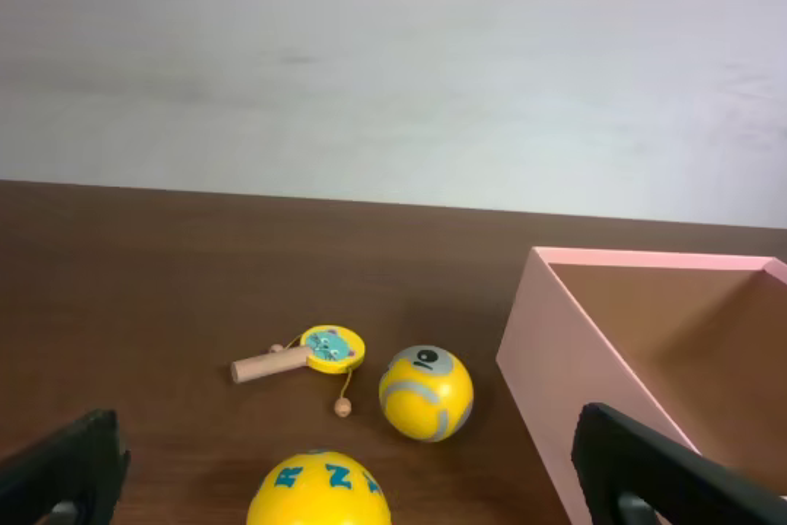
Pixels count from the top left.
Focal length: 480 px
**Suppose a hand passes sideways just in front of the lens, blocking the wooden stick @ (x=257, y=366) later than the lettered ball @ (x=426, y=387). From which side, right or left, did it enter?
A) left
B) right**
B

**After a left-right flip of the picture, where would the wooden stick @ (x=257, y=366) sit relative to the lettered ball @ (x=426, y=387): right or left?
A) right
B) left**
A

